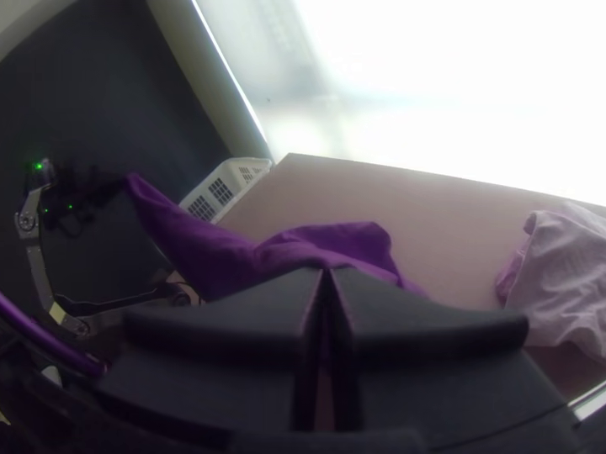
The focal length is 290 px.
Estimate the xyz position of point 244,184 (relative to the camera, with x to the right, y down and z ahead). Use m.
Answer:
(-0.288, -0.204, 1.390)

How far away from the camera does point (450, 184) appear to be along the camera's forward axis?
665 mm

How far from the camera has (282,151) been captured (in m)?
1.470

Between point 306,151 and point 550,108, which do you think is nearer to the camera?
point 550,108

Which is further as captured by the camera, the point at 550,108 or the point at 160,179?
the point at 160,179

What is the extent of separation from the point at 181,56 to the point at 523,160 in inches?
71.94

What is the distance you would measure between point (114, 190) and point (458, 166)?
0.928m

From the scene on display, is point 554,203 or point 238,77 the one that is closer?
point 554,203

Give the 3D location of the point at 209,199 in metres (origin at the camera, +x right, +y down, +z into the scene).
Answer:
(-0.452, -0.123, 1.336)

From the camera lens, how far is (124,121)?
142.3 cm

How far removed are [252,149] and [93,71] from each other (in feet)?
3.793

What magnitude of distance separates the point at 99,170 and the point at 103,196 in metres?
0.070

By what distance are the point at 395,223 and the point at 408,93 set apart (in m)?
0.399

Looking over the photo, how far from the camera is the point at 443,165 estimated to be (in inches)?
33.51

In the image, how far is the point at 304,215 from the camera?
828 mm

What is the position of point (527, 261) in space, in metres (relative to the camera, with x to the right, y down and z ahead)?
(0.335, 0.065, 0.340)

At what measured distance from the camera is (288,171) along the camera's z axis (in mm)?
1030

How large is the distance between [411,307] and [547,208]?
0.678m

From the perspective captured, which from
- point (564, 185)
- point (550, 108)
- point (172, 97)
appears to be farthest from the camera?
point (172, 97)

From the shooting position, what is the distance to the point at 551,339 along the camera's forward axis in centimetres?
27.2

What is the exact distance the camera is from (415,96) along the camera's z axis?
73.3cm

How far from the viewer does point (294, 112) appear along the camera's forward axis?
116.6 centimetres

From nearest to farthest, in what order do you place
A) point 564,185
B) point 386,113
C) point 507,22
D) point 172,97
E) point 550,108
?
point 507,22 < point 550,108 < point 564,185 < point 386,113 < point 172,97
